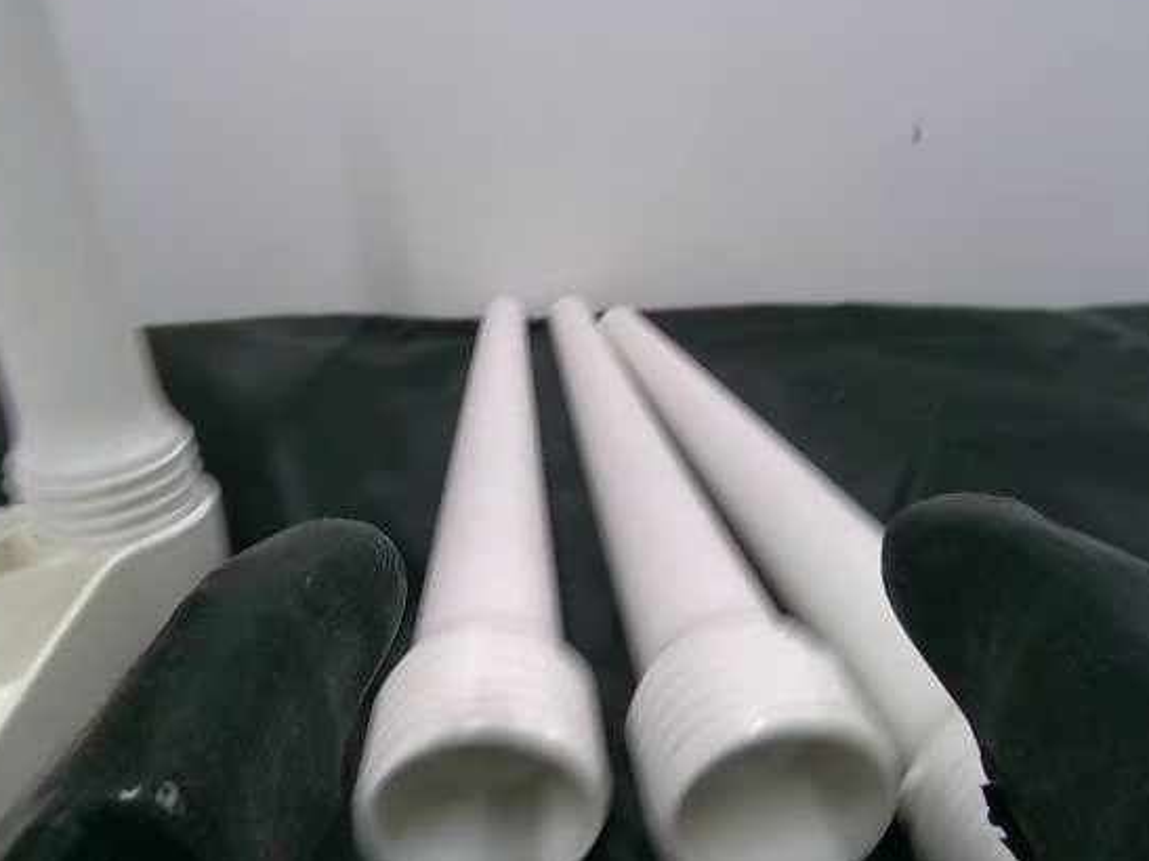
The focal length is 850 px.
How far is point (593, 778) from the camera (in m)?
0.17
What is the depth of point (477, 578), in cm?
21.8
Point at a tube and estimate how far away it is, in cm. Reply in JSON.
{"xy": [755, 807], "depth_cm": 19.2}
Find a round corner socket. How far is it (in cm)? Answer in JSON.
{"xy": [484, 786], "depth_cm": 19.5}
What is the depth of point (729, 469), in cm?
29.3
